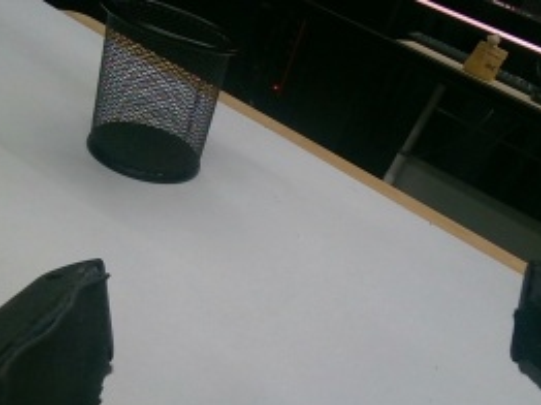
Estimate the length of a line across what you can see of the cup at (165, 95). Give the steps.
Physical size: about 7.6 cm
Opposite edges: (99, 75), (213, 110)
Size in pixels = sqrt((213 - 99)^2 + (110 - 75)^2) = 119 px
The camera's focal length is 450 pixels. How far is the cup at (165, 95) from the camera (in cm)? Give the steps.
Distance = focal length * physical size / size in pixels = 450 * 7.6 / 119 = 28.7 cm
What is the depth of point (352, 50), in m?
1.654
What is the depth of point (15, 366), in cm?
5.8
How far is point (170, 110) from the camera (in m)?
0.288
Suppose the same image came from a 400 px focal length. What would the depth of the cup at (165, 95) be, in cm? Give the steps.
Distance = focal length * physical size / size in pixels = 400 * 7.6 / 119 = 25.5 cm
